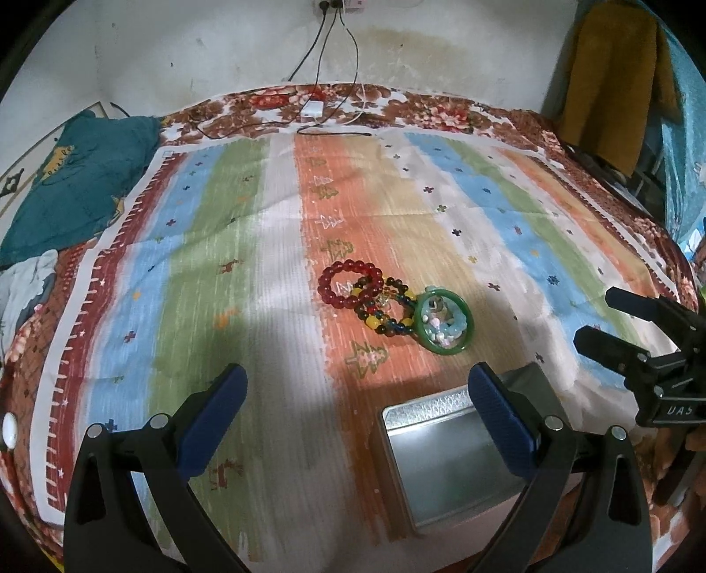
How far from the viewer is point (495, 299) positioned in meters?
0.313

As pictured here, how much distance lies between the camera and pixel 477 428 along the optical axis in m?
0.148

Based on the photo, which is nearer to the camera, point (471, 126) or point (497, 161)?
point (497, 161)

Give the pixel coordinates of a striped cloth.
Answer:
[247, 247]

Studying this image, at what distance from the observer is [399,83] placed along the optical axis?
0.840m

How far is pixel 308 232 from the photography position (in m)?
0.368

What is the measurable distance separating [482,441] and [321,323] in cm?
18.8

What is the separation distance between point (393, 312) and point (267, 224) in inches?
8.70

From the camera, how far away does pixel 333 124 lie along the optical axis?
26.77 inches

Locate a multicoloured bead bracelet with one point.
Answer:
(388,311)

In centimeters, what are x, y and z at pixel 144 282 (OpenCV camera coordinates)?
(-28.6, -1.2, 28.1)

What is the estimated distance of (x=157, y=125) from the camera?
22.73 inches

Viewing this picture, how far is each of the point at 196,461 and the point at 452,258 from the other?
0.363 metres

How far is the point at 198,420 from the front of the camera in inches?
2.61

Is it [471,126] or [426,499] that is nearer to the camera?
[426,499]

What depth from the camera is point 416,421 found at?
153mm

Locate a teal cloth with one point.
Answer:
(84, 176)

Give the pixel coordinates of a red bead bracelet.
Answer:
[351, 282]

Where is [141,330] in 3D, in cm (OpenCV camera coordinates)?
(-25.2, 4.5, 23.9)

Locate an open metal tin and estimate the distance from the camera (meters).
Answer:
[446, 463], 0.134 meters

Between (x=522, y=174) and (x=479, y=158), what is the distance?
144 millimetres

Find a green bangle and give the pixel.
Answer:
(445, 318)
